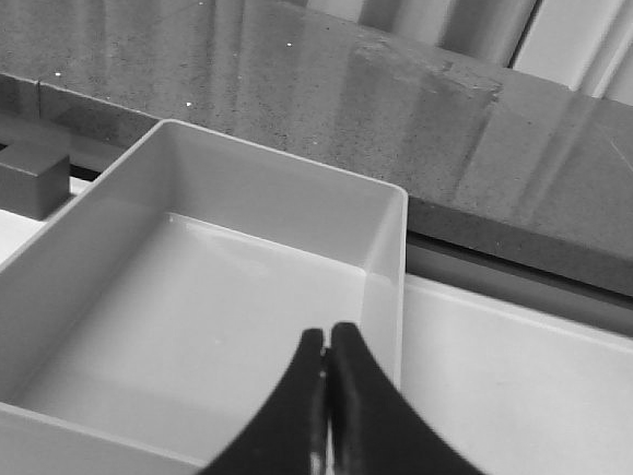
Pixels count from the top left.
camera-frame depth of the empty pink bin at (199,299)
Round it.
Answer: Around 18in.
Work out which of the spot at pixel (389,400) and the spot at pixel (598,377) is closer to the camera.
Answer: The spot at pixel (389,400).
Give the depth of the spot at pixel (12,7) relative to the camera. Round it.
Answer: Around 26in.
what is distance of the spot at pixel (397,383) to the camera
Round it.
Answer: Around 12in.
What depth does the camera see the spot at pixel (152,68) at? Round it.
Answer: Around 24in.
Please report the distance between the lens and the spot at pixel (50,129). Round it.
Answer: Around 21in.
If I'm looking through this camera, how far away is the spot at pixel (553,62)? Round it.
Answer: Around 41in.
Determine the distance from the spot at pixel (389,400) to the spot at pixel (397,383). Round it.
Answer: Around 9in.
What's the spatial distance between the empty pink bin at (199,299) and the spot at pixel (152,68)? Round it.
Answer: Around 12in.
